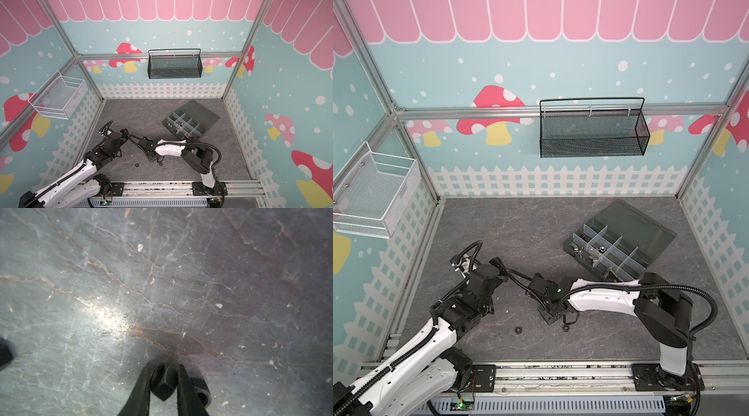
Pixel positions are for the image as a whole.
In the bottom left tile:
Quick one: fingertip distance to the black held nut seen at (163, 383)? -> That's about 1.4 centimetres.
